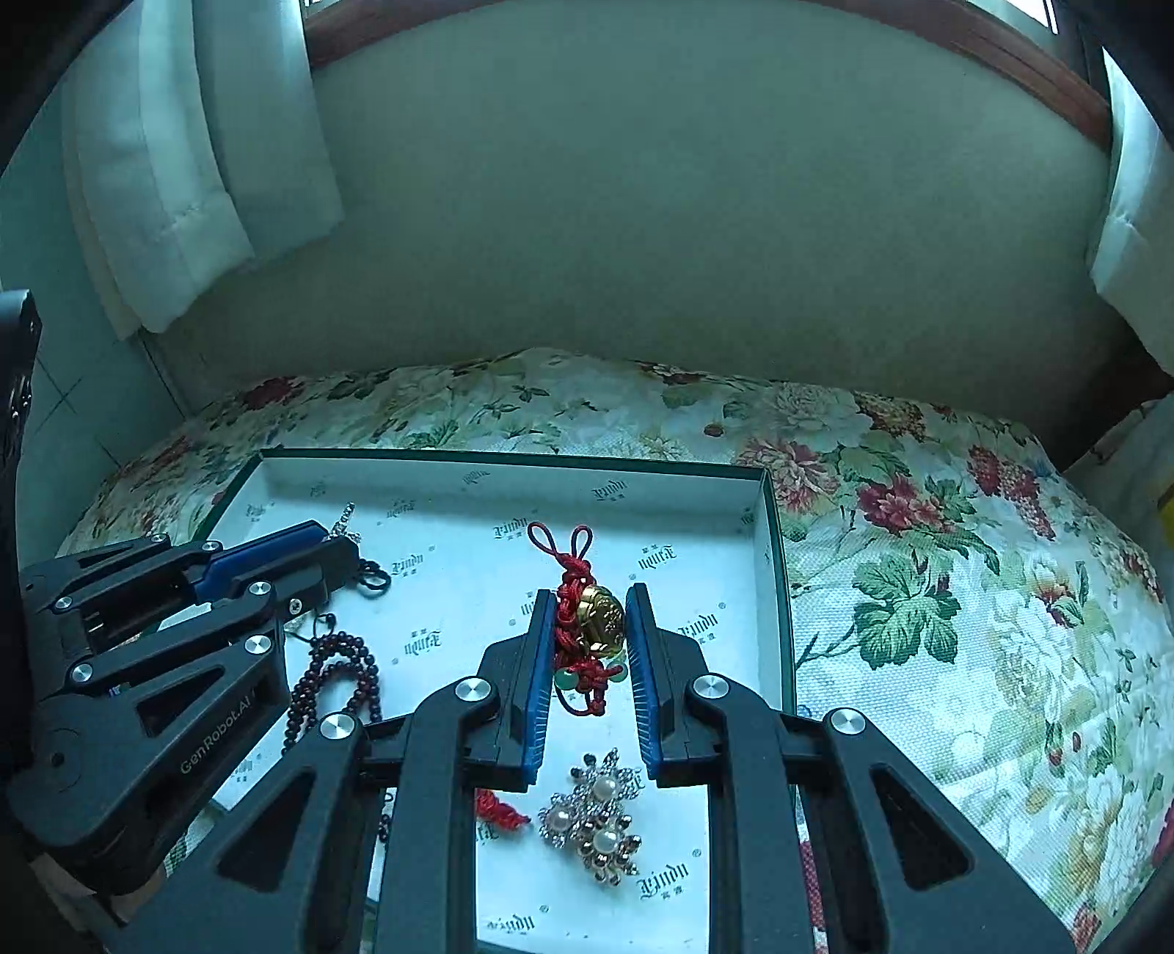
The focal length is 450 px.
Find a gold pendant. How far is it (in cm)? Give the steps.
Position in the image: (601, 614)
Endpoints: (599, 585), (601, 658)
Apparent size = √((601 - 599)² + (658 - 585)²) = 73 px
True size ≈ 2.0 cm
Distance from the camera = focal length · true size / apparent size = 450 · 2.0 / 73 = 12.3 cm
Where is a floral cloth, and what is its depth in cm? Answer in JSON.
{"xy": [963, 601], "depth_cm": 17.4}
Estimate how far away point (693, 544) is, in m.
0.22
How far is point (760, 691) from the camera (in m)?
0.16
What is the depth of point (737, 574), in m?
0.20
